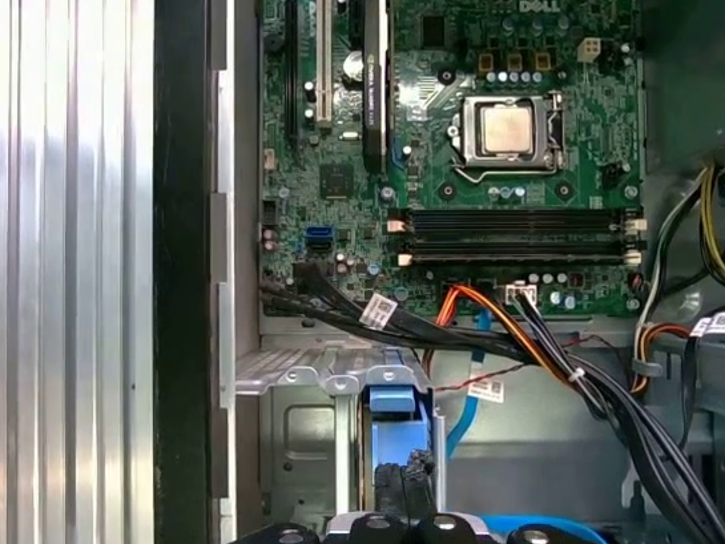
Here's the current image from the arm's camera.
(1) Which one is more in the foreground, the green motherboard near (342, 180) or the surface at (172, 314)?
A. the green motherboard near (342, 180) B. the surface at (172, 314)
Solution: B
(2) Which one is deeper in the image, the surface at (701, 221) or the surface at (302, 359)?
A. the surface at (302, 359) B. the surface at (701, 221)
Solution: B
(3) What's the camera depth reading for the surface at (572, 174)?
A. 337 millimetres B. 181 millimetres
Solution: A
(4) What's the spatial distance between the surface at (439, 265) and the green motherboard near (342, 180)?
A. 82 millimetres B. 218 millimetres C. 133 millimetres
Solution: A
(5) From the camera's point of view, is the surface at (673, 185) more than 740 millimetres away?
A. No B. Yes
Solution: A
